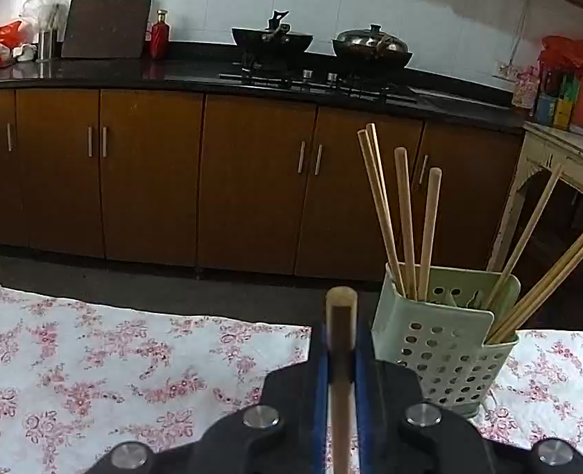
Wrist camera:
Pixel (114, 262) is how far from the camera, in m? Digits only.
1.653
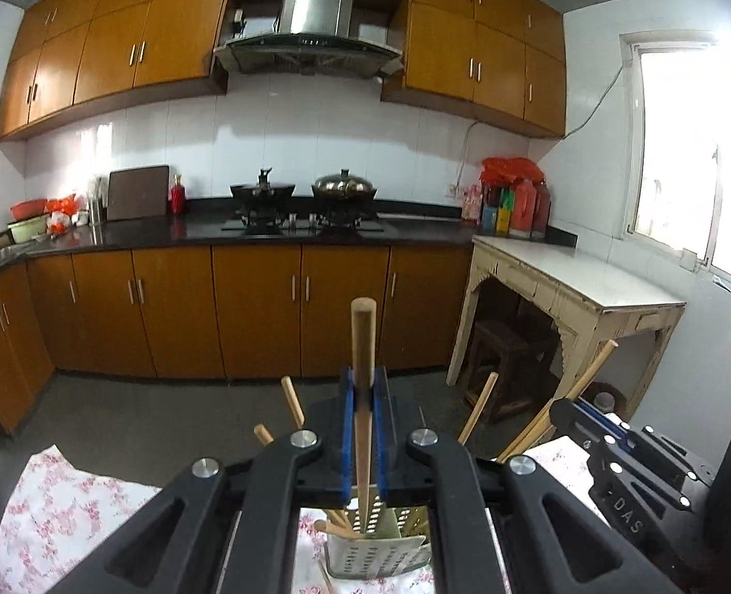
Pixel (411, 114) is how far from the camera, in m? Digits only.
1.642
